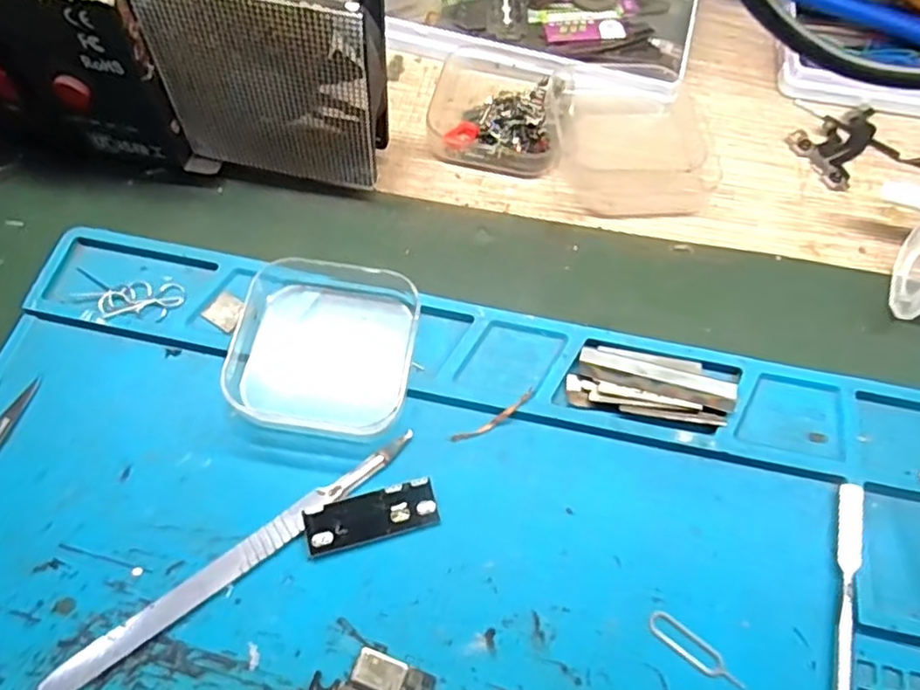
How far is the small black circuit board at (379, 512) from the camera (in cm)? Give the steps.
Opposite edges: (305, 537), (436, 499)
Real size: about 4.5 cm
Size in pixels = sqrt((436 - 305)^2 + (537 - 499)^2) = 136 px
Focal length: about 640 px
Distance = focal length * real size / size in pixels = 640 * 4.5 / 136 = 21.2 cm
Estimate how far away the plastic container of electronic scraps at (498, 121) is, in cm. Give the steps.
Opposite edges: (428, 105), (560, 136)
Real size: about 6.3 cm
Size in pixels = sqrt((560 - 428)^2 + (136 - 105)^2) = 136 px
Distance = focal length * real size / size in pixels = 640 * 6.3 / 136 = 29.6 cm
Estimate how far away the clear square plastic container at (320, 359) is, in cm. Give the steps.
Opposite edges: (227, 347), (414, 347)
Real size: about 6.8 cm
Size in pixels = 414 - 227 = 187 px
Distance = focal length * real size / size in pixels = 640 * 6.8 / 187 = 23.3 cm
